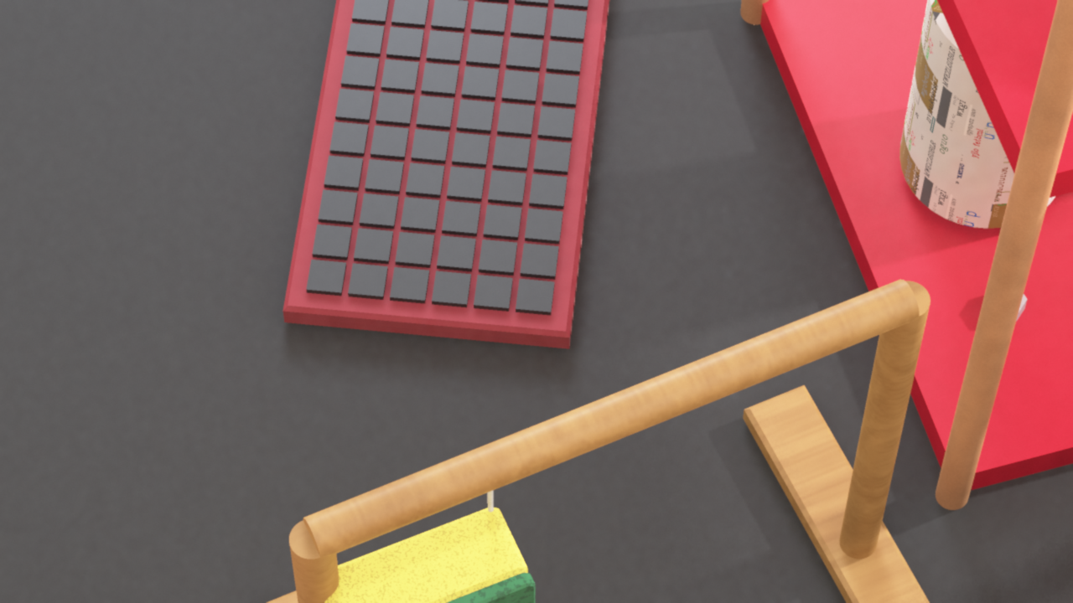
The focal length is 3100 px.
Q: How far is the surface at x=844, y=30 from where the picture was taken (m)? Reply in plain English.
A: I'd estimate 1.47 meters.
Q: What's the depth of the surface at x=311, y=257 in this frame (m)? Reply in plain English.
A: Its depth is about 1.41 meters.
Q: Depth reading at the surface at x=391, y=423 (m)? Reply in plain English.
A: Roughly 1.38 meters from the viewpoint.
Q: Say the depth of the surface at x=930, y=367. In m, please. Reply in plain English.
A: The depth is 1.38 meters.
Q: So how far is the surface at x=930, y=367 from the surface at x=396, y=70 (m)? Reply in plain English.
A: Around 0.29 meters.
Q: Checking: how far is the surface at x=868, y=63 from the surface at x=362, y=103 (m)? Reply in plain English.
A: That's roughly 0.24 meters.
